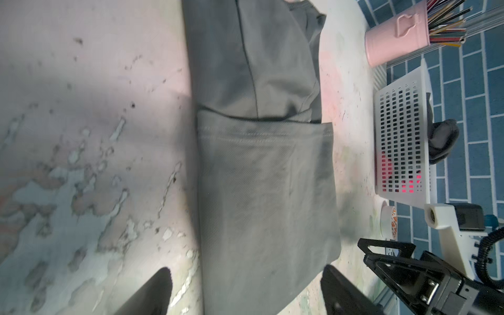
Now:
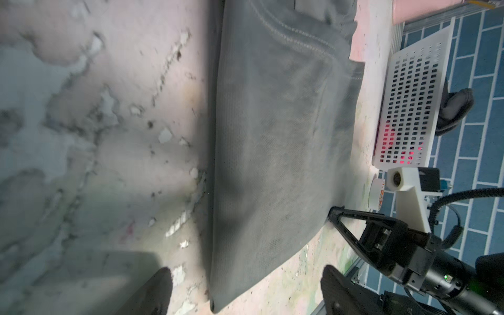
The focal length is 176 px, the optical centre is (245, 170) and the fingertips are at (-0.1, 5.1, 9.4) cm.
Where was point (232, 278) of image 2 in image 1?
out of view
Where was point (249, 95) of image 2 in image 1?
[222, 191]
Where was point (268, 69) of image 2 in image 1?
[237, 166]
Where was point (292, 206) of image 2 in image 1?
[277, 262]
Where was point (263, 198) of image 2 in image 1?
[246, 263]
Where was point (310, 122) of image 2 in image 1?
[283, 190]
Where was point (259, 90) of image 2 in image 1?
[231, 184]
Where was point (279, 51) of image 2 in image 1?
[245, 151]
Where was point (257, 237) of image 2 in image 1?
[243, 296]
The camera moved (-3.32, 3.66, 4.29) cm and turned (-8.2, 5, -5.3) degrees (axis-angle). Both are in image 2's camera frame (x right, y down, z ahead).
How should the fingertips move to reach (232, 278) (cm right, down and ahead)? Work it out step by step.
Same point in image 1: out of view, so can't triangulate
Depth by eye ≈ 12.1 cm
Right of the camera ≈ -0.9 cm
Down from the camera ≈ 6.9 cm
From the fingertips = (right, down, depth) − fingertips = (-0.9, 6.9, 12.1) − (-0.1, 5.1, 9.4) = (-0.8, 1.8, 2.7) cm
Would closing now pinch that exact spot? no
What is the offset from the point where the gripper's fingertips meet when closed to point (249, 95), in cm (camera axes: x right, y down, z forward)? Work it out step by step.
Same point in image 1: (222, 191)
Lens distortion: small, but non-square pixels can throw off triangulation
Depth by eye ≈ 10.5 cm
Right of the camera ≈ 0.2 cm
Down from the camera ≈ -4.2 cm
From the fingertips = (right, down, depth) − fingertips = (0.2, -4.2, 10.5) − (-0.1, 5.1, 9.4) = (0.3, -9.3, 1.1) cm
Would closing now pinch that exact spot? no
